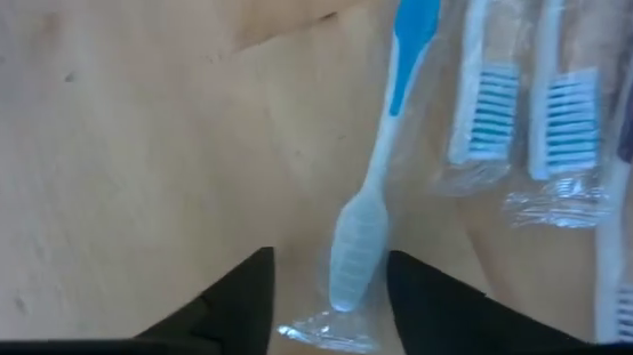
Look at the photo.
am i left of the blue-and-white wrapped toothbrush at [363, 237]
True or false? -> True
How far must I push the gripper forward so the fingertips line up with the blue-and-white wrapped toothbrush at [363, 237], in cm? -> Roughly 1.0 centimetres
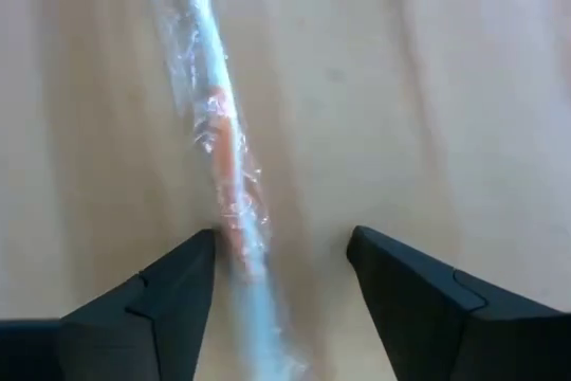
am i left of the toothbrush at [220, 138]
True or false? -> False
